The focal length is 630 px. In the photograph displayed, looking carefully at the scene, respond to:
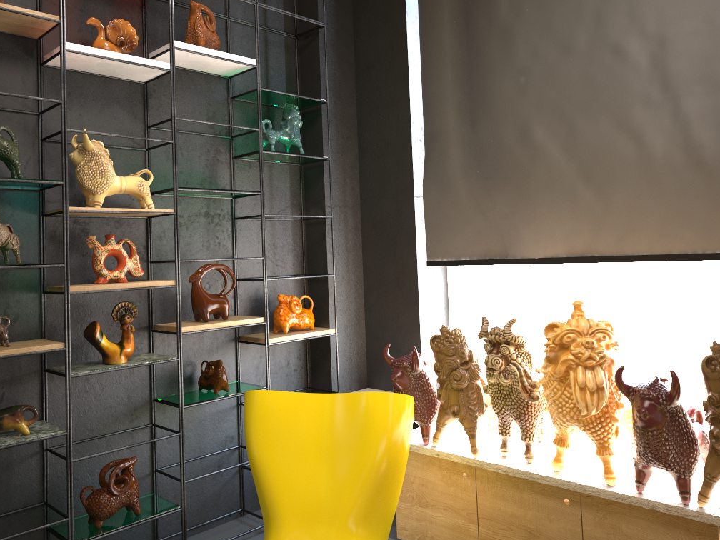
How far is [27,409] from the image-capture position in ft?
8.48

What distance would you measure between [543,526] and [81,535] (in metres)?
1.86

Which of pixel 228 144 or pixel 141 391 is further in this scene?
pixel 228 144

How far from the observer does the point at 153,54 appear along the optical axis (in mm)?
3076

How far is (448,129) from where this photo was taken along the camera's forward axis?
11.3 feet

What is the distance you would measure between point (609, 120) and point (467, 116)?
2.58 ft

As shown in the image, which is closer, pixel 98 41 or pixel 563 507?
pixel 563 507

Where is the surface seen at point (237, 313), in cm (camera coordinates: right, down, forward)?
(-67, 24, 349)

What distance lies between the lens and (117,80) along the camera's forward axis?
3005 millimetres

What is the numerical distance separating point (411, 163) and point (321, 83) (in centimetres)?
73

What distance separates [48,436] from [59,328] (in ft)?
1.64

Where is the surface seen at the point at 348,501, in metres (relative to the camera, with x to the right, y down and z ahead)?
(-0.04, 0.79, 2.23)

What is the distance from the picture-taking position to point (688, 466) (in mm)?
2094

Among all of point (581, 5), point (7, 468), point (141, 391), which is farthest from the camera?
point (141, 391)

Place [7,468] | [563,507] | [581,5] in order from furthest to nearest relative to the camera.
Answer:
[581,5], [7,468], [563,507]

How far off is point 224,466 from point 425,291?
4.74 ft

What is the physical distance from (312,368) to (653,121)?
231cm

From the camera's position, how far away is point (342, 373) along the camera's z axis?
381cm

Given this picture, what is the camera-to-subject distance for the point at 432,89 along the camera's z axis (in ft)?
11.5

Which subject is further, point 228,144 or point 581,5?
point 228,144

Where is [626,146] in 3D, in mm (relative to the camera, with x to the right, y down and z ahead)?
(1181, -545, 2760)

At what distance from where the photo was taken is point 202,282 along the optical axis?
11.0 ft

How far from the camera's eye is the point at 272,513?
2.29m
